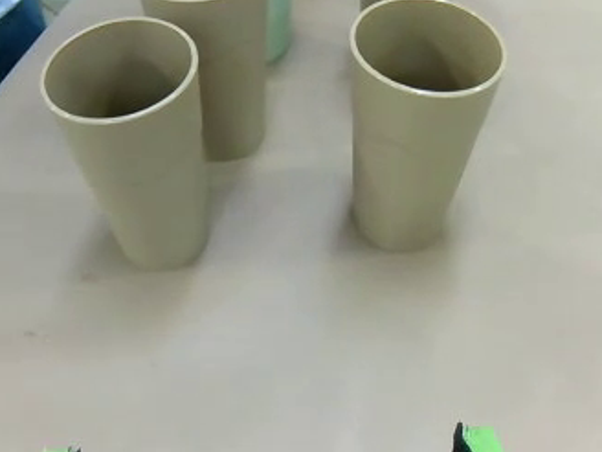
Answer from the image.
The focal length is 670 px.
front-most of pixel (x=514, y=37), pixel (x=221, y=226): pixel (x=221, y=226)
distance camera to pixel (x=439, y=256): 467 mm
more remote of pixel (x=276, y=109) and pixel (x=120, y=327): pixel (x=276, y=109)
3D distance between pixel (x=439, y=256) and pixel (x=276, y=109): 187 mm
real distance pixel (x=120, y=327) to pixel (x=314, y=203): 168 mm
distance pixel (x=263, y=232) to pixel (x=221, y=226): 31 mm
